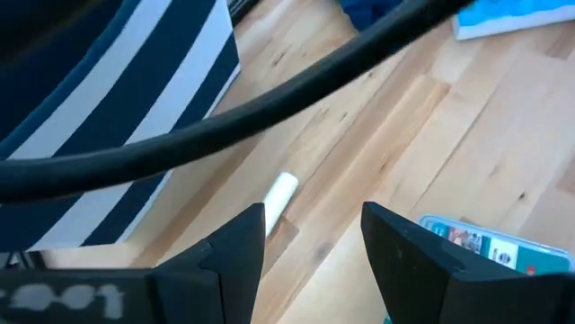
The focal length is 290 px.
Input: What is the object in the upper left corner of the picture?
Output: It is a fabric item, like a bag or bin, with dark navy and white stripes.
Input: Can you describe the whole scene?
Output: A light wooden surface fills most of the view, with a black cable crossing in front of it and two black gripper fingers at the bottom. A small white cylindrical object lies near the middle, with a striped fabric item to the left. Some blue items are at the top and a colourful flat package is at the lower right.
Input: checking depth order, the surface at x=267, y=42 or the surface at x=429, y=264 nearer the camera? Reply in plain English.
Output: The surface at x=429, y=264 is the nearer one.
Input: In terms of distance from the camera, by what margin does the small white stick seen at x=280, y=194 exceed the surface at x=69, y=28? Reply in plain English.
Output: Just about 0.163 m.
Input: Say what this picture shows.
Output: It shows a robot gripper's black fingers above a light wooden surface with a few objects on it, seen past a black cable.
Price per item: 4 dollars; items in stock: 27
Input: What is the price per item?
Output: The price per item is 4 dollars.
